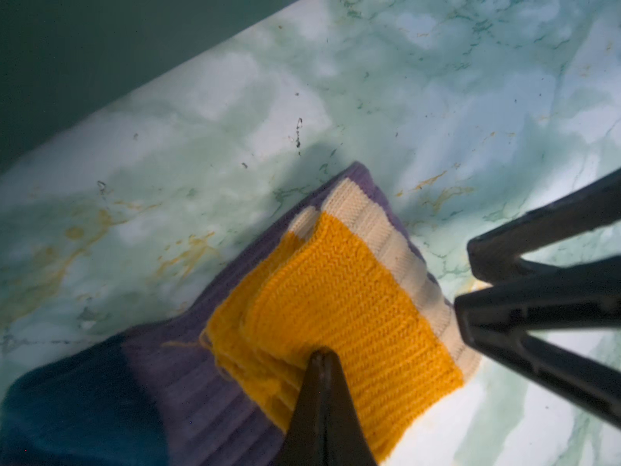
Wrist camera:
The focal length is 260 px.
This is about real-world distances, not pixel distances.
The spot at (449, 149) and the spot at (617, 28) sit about fifteen centimetres from each other.
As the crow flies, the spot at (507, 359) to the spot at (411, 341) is three centimetres.
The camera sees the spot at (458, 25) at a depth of twelve centimetres.
